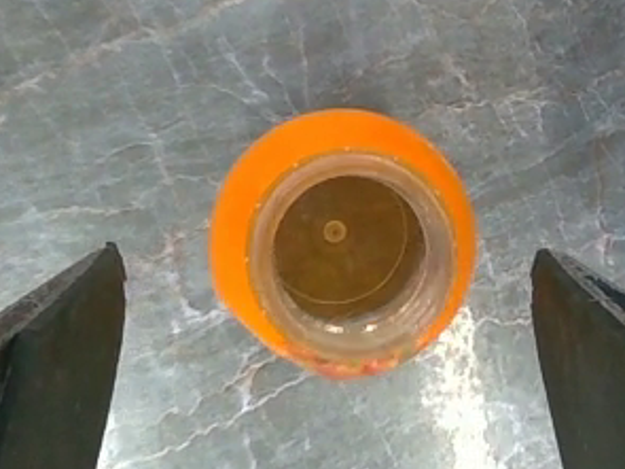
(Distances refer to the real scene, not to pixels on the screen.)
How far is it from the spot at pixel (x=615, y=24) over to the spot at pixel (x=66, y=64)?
177 millimetres.
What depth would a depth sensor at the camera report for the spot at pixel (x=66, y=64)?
262 millimetres.
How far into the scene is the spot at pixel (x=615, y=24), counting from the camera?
262 millimetres.
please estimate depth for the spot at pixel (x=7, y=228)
264 millimetres.
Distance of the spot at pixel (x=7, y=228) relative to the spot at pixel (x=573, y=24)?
192 millimetres.
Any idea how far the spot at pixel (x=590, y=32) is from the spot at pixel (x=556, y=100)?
25 millimetres.
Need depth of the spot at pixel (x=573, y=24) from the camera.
262 millimetres.
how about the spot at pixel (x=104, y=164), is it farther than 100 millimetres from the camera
Yes.
